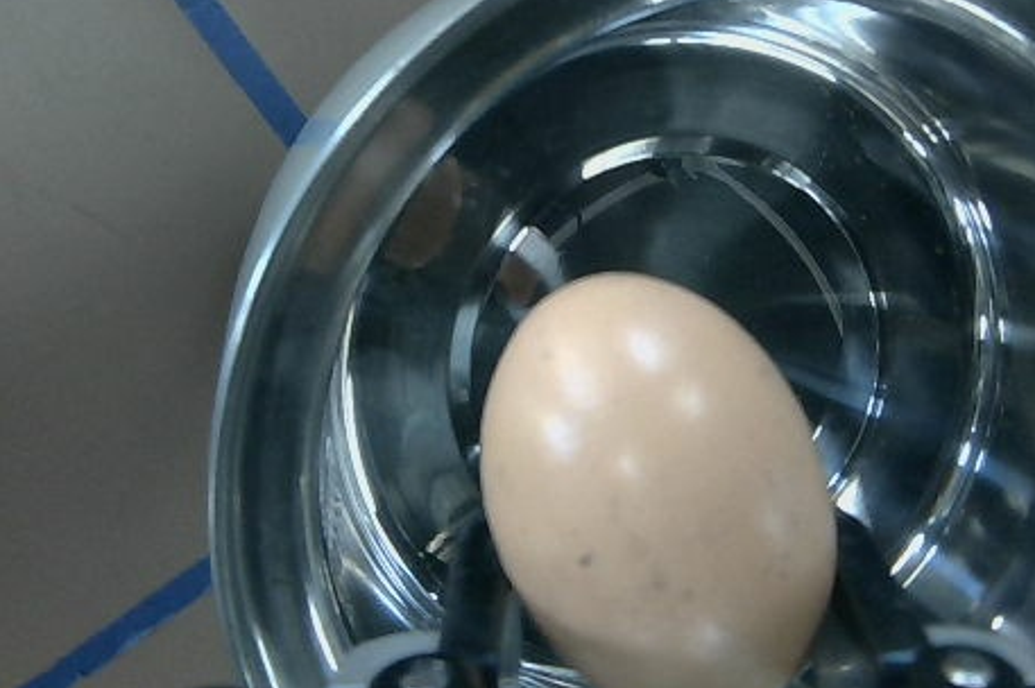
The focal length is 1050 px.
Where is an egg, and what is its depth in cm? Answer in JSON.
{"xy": [655, 496], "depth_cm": 13.3}
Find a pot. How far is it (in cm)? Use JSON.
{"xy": [848, 112], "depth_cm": 28.9}
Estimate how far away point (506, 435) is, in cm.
14.5
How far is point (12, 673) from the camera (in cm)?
31.4
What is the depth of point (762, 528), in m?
0.134
